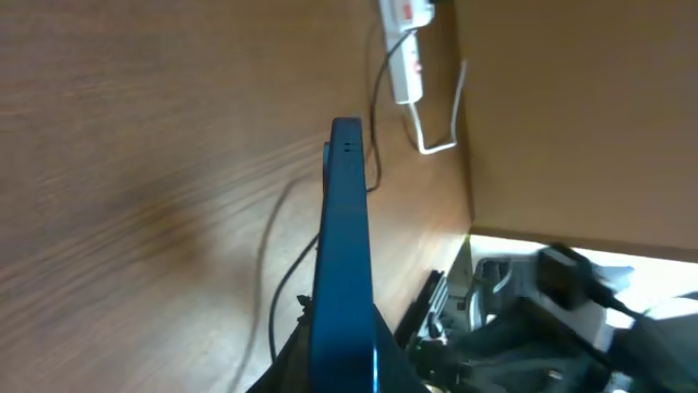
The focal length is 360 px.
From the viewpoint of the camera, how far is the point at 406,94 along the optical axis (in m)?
0.53

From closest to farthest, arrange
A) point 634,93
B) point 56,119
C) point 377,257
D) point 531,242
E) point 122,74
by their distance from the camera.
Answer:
point 56,119 → point 122,74 → point 377,257 → point 634,93 → point 531,242

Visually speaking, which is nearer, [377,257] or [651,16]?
[377,257]

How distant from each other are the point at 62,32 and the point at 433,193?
0.60 metres

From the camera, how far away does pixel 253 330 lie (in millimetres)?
305

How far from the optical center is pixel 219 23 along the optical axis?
274mm

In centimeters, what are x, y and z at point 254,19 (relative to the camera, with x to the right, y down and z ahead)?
(-8.2, -15.4, 30.4)

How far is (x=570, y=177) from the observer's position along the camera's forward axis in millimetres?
808

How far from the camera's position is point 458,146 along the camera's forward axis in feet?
2.76

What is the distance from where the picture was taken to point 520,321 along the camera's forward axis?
0.30 metres

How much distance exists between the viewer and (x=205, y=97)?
264 millimetres

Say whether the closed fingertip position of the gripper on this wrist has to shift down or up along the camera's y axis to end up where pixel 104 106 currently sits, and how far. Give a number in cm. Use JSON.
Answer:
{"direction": "up", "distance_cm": 8.7}

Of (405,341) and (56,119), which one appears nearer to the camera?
(56,119)

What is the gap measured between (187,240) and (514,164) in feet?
2.69

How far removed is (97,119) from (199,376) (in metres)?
0.19

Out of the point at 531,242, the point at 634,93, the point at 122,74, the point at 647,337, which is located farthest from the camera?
the point at 531,242

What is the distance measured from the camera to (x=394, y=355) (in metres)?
0.07

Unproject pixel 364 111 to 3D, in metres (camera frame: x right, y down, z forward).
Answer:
(0.020, -0.112, 0.464)

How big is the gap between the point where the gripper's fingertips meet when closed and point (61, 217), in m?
0.18

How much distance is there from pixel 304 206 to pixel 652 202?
778 millimetres

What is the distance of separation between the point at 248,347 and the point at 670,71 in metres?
0.85

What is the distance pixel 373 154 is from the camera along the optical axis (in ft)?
1.58

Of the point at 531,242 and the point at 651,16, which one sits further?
the point at 531,242

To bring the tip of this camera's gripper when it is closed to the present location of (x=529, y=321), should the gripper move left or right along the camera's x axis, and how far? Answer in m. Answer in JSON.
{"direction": "right", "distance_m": 0.152}

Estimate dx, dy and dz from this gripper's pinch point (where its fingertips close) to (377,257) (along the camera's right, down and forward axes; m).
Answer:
(0.041, 0.050, 0.405)

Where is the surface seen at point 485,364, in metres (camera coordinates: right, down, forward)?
(0.105, 0.129, 0.272)

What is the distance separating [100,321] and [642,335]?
0.38m
